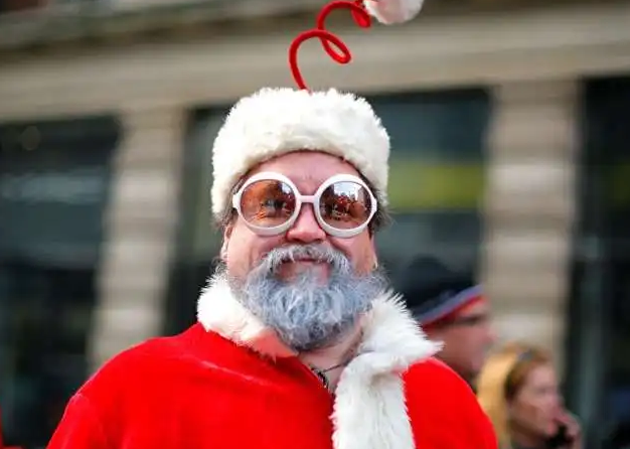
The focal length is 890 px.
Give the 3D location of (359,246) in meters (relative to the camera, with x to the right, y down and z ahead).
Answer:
(0.11, 0.05, 2.16)

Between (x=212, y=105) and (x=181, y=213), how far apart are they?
1081 millimetres

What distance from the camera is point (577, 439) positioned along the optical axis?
359 cm

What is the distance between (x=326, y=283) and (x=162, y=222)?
6537 mm

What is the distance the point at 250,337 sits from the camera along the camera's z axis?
6.53 ft

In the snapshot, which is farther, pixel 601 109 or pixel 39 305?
pixel 39 305

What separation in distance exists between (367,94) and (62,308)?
378cm

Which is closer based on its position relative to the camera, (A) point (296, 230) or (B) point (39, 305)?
(A) point (296, 230)

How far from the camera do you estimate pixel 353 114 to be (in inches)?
92.4

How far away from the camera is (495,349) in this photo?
6.60 m

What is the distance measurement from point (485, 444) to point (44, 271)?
7.81 m

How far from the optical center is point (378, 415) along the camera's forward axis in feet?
6.42

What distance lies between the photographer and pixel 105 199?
8971 mm

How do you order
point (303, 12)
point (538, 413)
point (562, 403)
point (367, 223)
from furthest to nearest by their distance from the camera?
1. point (303, 12)
2. point (562, 403)
3. point (538, 413)
4. point (367, 223)

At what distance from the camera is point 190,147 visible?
28.3 feet

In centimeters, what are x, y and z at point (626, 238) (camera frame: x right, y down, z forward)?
(242, 11, 694)

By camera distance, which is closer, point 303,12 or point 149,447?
point 149,447

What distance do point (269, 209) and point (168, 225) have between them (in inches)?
253

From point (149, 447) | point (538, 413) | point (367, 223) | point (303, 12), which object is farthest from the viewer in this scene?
point (303, 12)

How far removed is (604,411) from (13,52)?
6.92 metres

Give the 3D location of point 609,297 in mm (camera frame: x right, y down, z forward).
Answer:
(2285, 566, 6921)

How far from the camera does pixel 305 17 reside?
26.7ft

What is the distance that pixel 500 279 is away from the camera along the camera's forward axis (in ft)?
23.1
